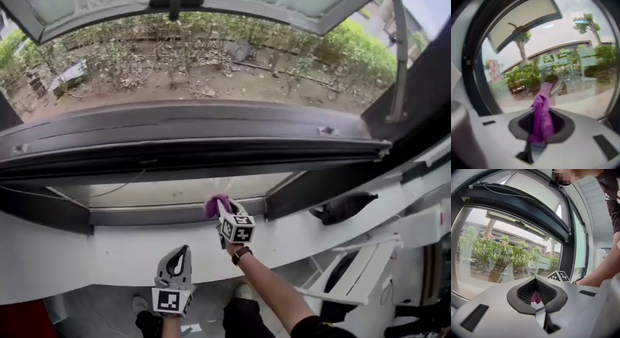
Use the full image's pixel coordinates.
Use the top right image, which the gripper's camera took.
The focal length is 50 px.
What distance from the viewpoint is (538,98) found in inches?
3.83

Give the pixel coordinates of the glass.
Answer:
(574,73)

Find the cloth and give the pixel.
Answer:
(542,109)

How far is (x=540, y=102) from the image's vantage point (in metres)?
0.09

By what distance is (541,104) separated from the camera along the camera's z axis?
92 millimetres

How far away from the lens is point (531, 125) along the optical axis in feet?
0.27
